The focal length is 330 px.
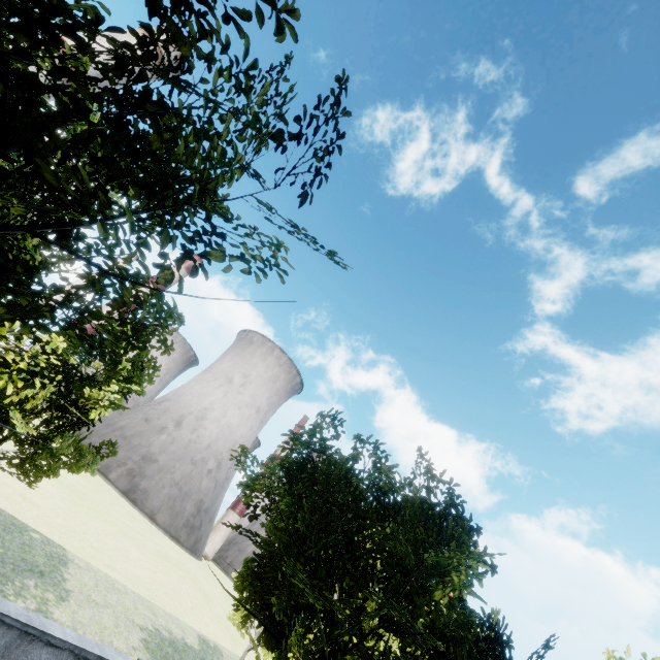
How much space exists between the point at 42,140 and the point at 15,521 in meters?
19.7

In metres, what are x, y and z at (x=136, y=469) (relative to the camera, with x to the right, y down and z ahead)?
(-34.72, 25.09, 59.25)

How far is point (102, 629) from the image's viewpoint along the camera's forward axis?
13016 mm

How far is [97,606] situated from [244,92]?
20232mm

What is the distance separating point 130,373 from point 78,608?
10420 mm

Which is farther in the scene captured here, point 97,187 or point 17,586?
point 17,586

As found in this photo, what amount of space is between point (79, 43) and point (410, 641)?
38.1 feet

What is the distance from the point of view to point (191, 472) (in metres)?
65.0

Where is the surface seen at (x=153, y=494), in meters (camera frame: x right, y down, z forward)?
(-31.35, 29.16, 58.50)

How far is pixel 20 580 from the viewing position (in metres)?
11.5

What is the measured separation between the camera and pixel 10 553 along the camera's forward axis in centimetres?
1250

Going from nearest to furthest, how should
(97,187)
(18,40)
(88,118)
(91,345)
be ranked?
(88,118)
(18,40)
(97,187)
(91,345)

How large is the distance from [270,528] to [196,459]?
66.7 metres

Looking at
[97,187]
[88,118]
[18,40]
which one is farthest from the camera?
[97,187]

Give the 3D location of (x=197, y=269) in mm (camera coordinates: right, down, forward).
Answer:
(-1964, -894, 4891)

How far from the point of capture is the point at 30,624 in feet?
6.40

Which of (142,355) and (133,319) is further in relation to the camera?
(142,355)

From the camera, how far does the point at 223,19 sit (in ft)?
7.11

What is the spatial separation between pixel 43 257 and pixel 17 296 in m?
0.95

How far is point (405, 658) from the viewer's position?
26.8ft

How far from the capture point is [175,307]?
3576 millimetres

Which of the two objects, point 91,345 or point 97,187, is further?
point 91,345

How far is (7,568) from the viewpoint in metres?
11.5
